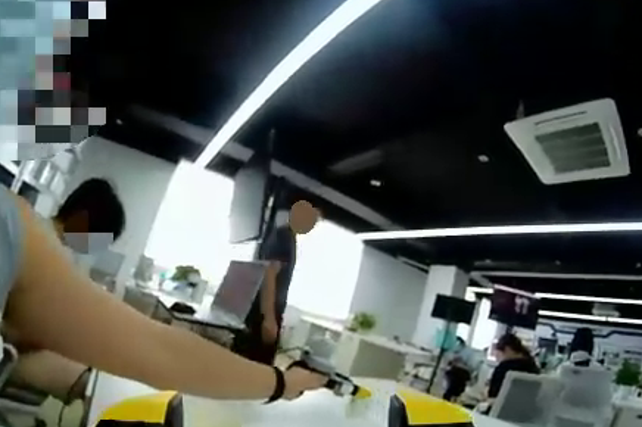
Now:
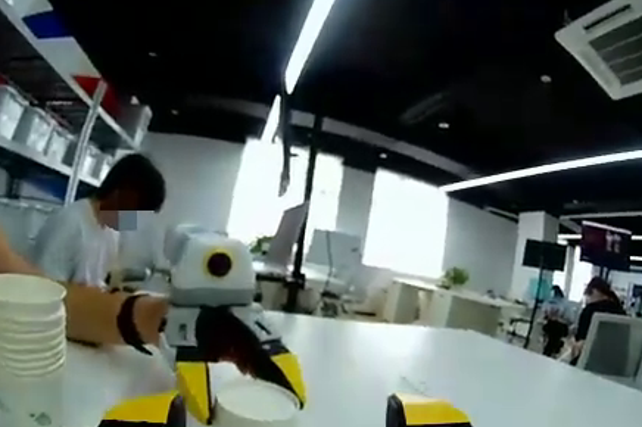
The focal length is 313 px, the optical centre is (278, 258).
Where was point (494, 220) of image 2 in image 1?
[405, 269]
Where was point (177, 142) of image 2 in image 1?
[109, 149]
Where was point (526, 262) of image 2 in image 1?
[434, 314]
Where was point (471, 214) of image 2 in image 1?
[384, 262]
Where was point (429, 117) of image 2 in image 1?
[361, 171]
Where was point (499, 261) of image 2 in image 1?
[406, 308]
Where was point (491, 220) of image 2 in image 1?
[402, 269]
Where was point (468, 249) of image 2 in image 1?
[378, 295]
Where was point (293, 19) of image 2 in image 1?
[262, 59]
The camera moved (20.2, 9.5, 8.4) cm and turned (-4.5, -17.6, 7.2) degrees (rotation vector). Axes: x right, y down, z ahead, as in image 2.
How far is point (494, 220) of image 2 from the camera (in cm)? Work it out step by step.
Same point in image 1: (405, 269)
Lens distortion: too large to triangulate
Estimated depth ≈ 553.2 cm
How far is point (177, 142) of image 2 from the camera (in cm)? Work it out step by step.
Same point in image 1: (109, 149)
Lens distortion: too large to triangulate
Estimated depth ≈ 495.4 cm
